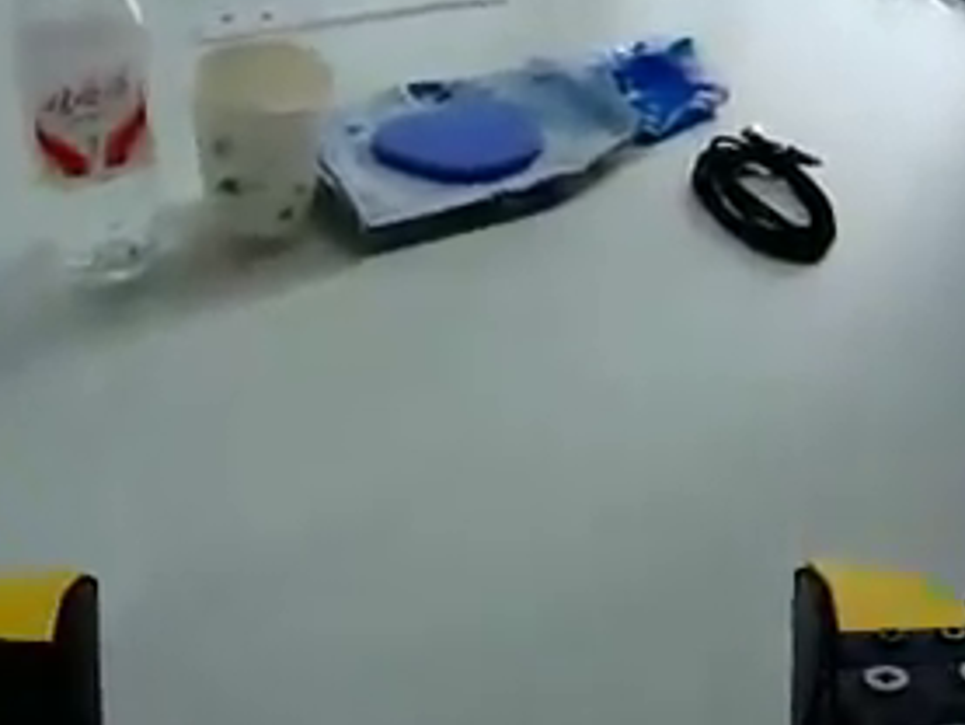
I'm curious how wide the paper cup at 259,137 is. Report lengths in centimetres. Answer: 5.6 cm
How far off is the white table at 461,475 from whoever took this picture (centimetres)? Answer: 27.1 cm
what depth is the paper cup at 259,137 at
Report lengths in centimetres. Answer: 31.0 cm
